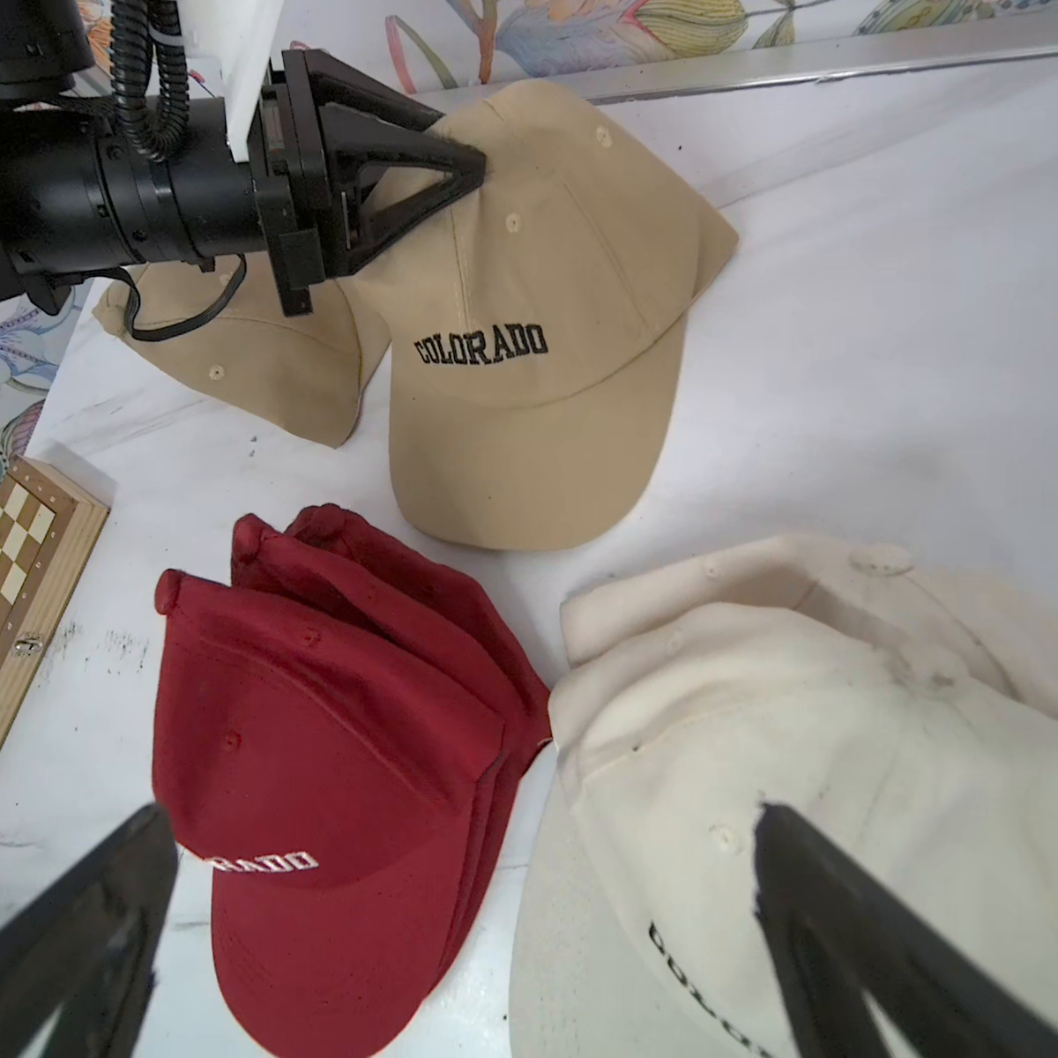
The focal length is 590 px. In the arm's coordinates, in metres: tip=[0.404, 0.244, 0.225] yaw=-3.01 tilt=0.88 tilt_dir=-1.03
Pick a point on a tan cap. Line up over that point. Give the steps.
Tan cap: at (531, 295)
Going straight down, the gripper lands at: (621, 782)
Error right in the picture ≈ -0.028 m
Error up in the picture ≈ 0.196 m
Picture right, in the arm's axes = (cos(yaw), sin(yaw)) = (cos(-3.01), sin(-3.01)) = (-0.991, -0.131)
Picture up, in the arm's axes = (-sin(yaw), cos(yaw)) = (0.131, -0.991)
Move = error right × picture right + error up × picture up = -0.028 × (-0.991, -0.131) + 0.196 × (0.131, -0.991) = (0.053, -0.191) m
New position = tip + move = (0.404, 0.244) + (0.053, -0.191) = (0.457, 0.053) m
Distance to move = √(0.053² + (-0.191)²) = 0.198 m
Lined up before moving (within 0.02 m)? 0.198 ≥ 0.02, so no
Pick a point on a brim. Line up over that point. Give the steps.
Brim: at (325, 957)
Going straight down, the gripper lands at: (621, 782)
Error right in the picture ≈ -0.153 m
Error up in the picture ≈ -0.082 m
Picture right, in the arm's axes = (cos(yaw), sin(yaw)) = (cos(-3.01), sin(-3.01)) = (-0.991, -0.131)
Picture up, in the arm's axes = (-sin(yaw), cos(yaw)) = (0.131, -0.991)
Move = error right × picture right + error up × picture up = -0.153 × (-0.991, -0.131) + (-0.082) × (0.131, -0.991) = (0.141, 0.101) m
New position = tip + move = (0.404, 0.244) + (0.141, 0.101) = (0.545, 0.345) m
Distance to move = √(0.141² + 0.101²) = 0.173 m
Lined up before moving (within 0.02 m)? 0.173 ≥ 0.02, so no
